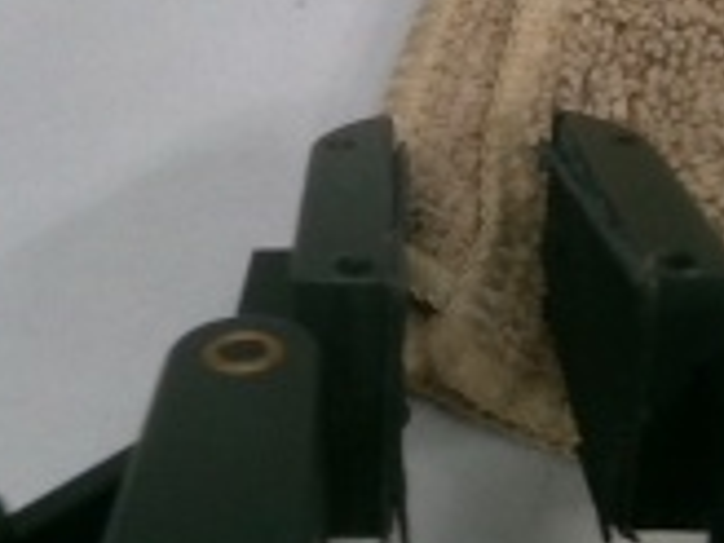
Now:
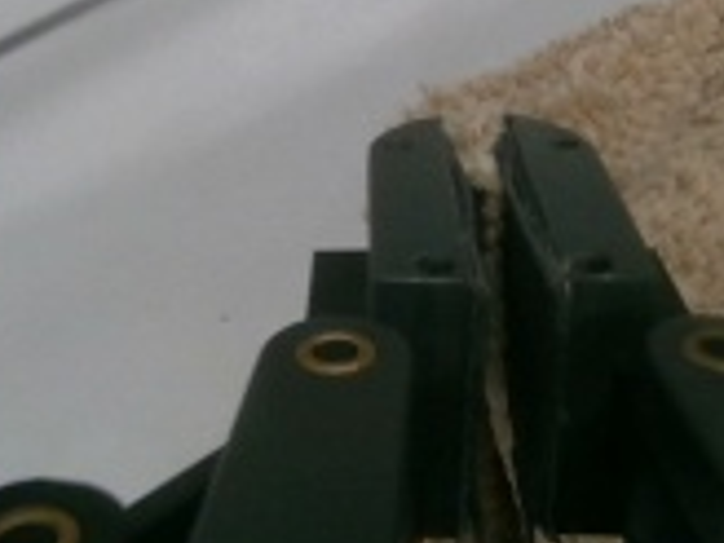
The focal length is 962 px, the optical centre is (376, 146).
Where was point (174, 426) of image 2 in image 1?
[248, 121]
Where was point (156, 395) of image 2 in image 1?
[225, 86]
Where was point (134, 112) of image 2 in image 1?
out of view
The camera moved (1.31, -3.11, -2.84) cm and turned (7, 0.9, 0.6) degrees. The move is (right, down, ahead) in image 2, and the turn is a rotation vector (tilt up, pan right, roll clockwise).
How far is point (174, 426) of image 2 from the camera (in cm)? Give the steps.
Match in image 1: (248, 121)
Lens distortion: small
With the camera's turn undone = (248, 121) rotated by (-7, -0.9, -0.6) degrees = (232, 240)
Shift in y = 240 - 426 = -186 px
Pixels from centre = 240 - 146 = 94 px
Depth = (focal length * move down - pixels from centre * move ahead) / shift = (962 * (-3.11) - 94 * (-2.84)) / (-186) = (-2991.82 - (-266.96)) / (-186) = -2724.86 / (-186) = 14.6 cm
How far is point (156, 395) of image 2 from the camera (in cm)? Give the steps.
Match in image 1: (225, 86)
Lens distortion: small
With the camera's turn undone = (225, 86) rotated by (-7, -0.9, -0.6) degrees = (209, 205)
Shift in y = 205 - 395 = -190 px
Pixels from centre = 205 - 146 = 59 px
Depth = (focal length * move down - pixels from centre * move ahead) / shift = (962 * (-3.11) - 59 * (-2.84)) / (-190) = (-2991.82 - (-167.56)) / (-190) = -2824.26 / (-190) = 14.9 cm
